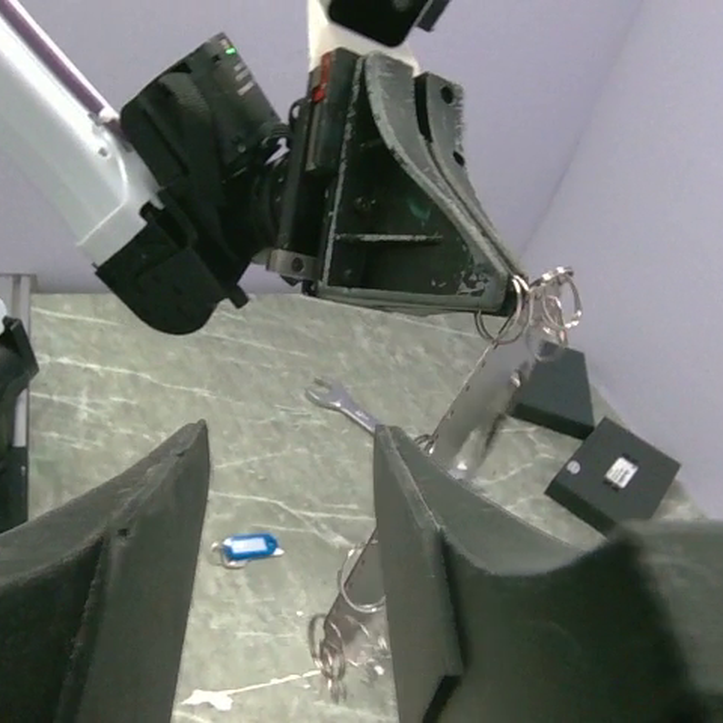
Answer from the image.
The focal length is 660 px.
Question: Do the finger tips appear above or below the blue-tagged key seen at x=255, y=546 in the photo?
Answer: above

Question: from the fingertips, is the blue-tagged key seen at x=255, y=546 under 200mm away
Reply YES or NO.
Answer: NO

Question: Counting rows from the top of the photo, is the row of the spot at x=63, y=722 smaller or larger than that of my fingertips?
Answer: larger

